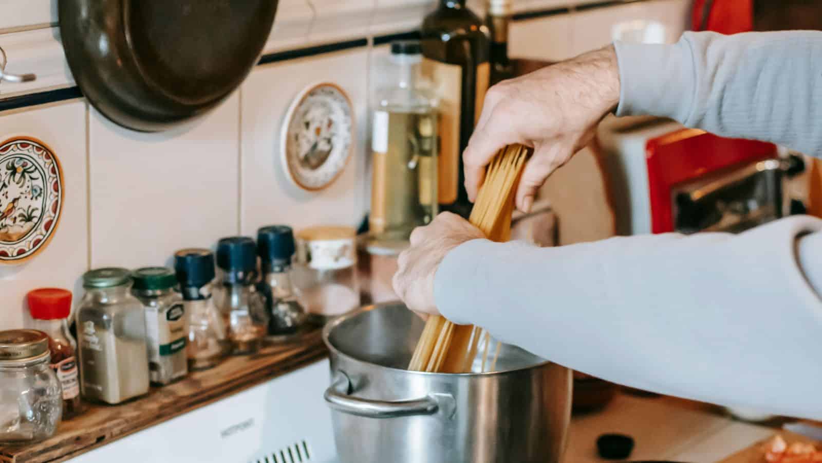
**Question:** What is the maximum extent of the spice jar with red lid @ [59, 342], in m? Tell me briefly.
**Answer:** 0.11 m or so.

**Question:** What is the maximum extent of the glass carafe with liquid @ [404, 149], in m? Tell me briefly.
**Answer:** 0.22 m or so.

**Question:** What is the maximum extent of the spice jar with blue lid @ [201, 308], in m? Tell me briefly.
**Answer:** 0.11 m or so.

**Question:** What is the maximum extent of the spice jar with green lid @ [112, 338], in m? Tell me briefly.
**Answer:** 0.12 m or so.

**Question:** What is the maximum extent of the decorative ceramic wall plate @ [317, 136], in m? Tell me briefly.
**Answer:** 0.11 m or so.

**Question:** How much jaw opening does the glass carafe with liquid @ [404, 149] require, in m? Tell me briefly.
**Answer:** About 0.07 m, judging by the image.

**Question:** Between the spice jar with red lid @ [59, 342] and the decorative ceramic wall plate @ [317, 136], which is at greater depth? Answer in a sentence.
**Answer:** The decorative ceramic wall plate is further.

**Question:** I'm wondering whether the spice jar with green lid @ [112, 338] is less wide than 0.038 m. (yes/no)
**Answer:** no

